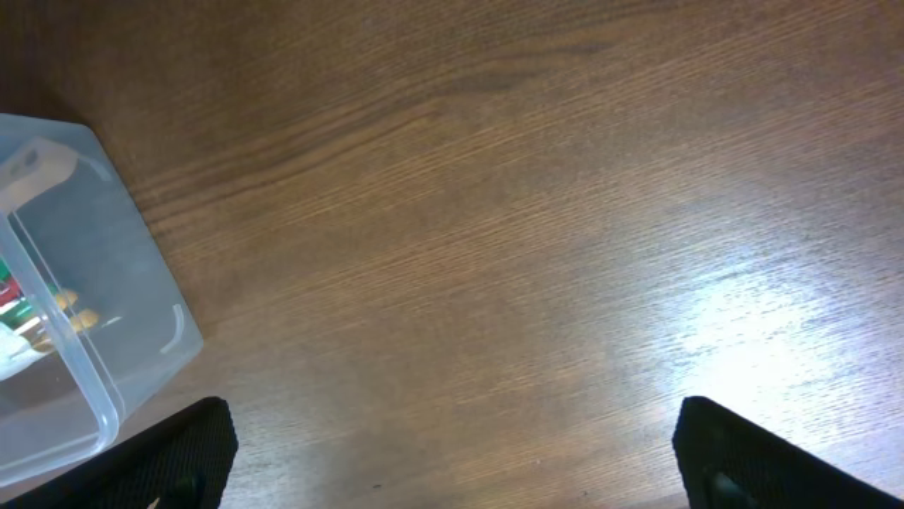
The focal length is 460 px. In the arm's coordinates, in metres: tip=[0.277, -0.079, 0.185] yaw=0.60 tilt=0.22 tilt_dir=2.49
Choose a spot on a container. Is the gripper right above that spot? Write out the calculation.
Container: pixel (99, 330)
Spot straight below the gripper: (471, 240)
Gap right in the picture ≈ -0.190 m
Gap up in the picture ≈ -0.036 m
Picture right, in the arm's axes = (cos(yaw), sin(yaw)) = (cos(0.60), sin(0.60)) = (0.825, 0.565)
Picture up, in the arm's axes = (-sin(yaw), cos(yaw)) = (-0.565, 0.825)
Move = gap right · picture right + gap up · picture up = -0.190 · (0.825, 0.565) + (-0.036) · (-0.565, 0.825) = (-0.136, -0.137) m
Goal = tip + move = (0.277, -0.079) + (-0.136, -0.137) = (0.141, -0.216) m
Length of the move = √((-0.136)² + (-0.137)²) = 0.193 m
Lined up (within 0.02 m)? 0.193 ≥ 0.02, so no
